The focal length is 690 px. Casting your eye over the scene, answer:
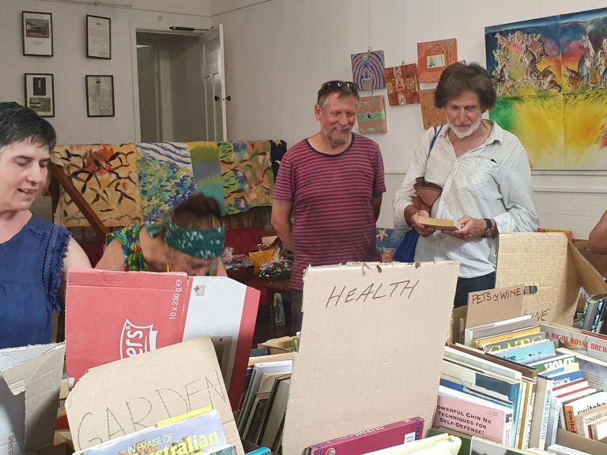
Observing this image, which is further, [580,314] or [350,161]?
[350,161]

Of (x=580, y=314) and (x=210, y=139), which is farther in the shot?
(x=210, y=139)

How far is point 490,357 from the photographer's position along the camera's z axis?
1.66 metres

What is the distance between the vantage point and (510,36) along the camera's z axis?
491 cm

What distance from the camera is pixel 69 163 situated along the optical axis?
609cm

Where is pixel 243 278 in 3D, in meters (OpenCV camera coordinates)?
(-0.51, 0.43, 5.81)

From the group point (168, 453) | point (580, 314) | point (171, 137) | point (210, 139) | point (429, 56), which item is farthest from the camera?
point (171, 137)

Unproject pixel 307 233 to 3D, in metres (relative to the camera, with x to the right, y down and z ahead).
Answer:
(0.02, 0.03, 3.07)

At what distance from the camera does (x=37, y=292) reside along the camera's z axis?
6.10 feet

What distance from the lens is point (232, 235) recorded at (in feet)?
22.4

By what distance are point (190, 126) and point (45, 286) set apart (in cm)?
758

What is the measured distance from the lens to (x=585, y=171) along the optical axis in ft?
14.9

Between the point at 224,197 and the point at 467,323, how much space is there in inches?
204

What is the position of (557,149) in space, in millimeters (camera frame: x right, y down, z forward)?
(1726, -529, 4680)

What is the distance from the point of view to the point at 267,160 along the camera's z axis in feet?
23.5

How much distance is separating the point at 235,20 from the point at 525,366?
696cm

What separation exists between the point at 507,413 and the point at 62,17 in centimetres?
701

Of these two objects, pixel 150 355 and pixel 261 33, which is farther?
pixel 261 33

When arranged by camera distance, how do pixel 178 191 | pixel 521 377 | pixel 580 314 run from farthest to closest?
1. pixel 178 191
2. pixel 580 314
3. pixel 521 377

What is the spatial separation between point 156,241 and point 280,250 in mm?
4176

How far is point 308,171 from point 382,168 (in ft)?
1.23

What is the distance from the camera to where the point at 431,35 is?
5.54m

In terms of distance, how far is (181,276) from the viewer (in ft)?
4.46
